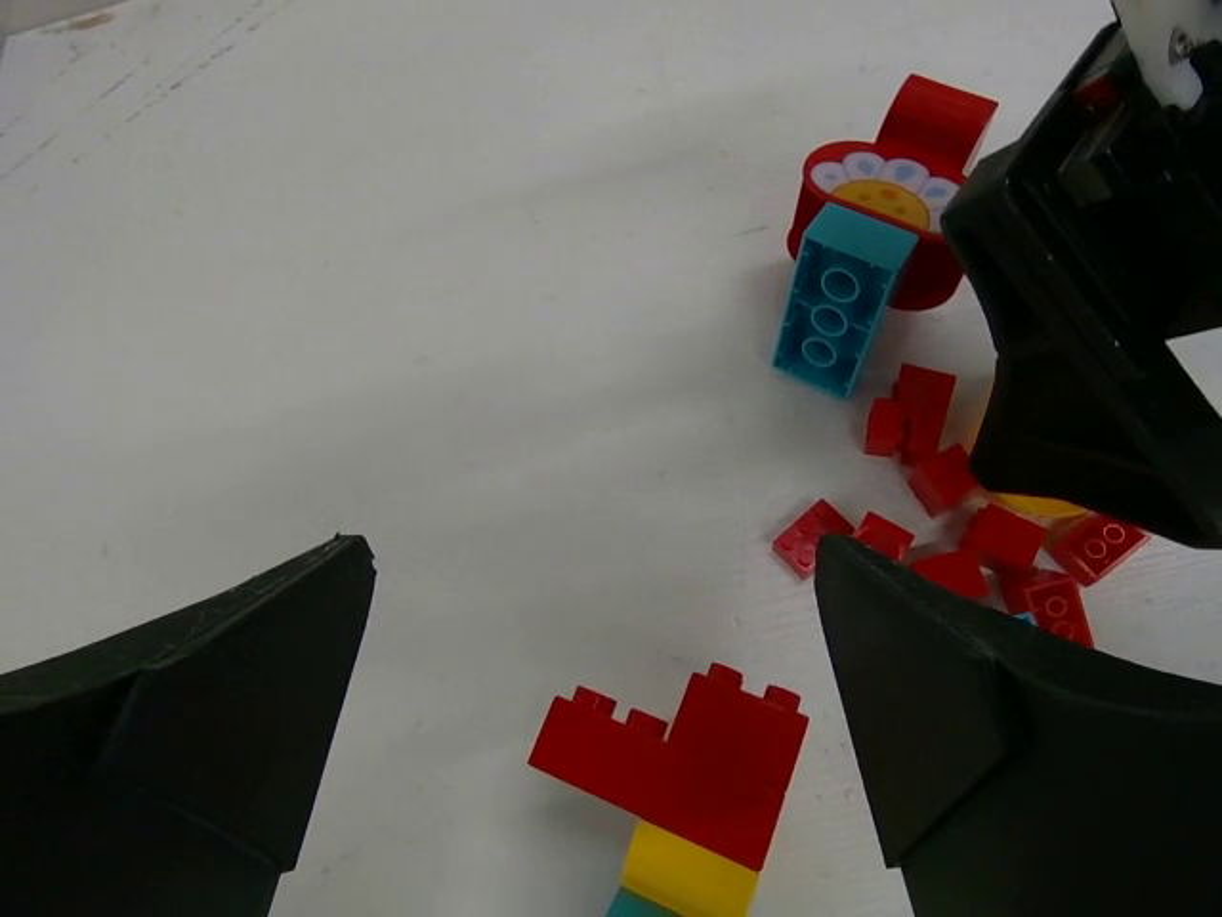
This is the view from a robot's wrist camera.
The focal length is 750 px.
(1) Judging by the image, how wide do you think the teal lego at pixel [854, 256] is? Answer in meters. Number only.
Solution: 0.031
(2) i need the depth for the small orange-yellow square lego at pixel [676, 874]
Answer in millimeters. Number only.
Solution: 181
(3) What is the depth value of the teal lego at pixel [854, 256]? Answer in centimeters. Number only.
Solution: 22.9
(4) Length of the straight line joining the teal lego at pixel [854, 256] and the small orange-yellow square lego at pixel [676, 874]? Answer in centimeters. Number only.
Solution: 18.1
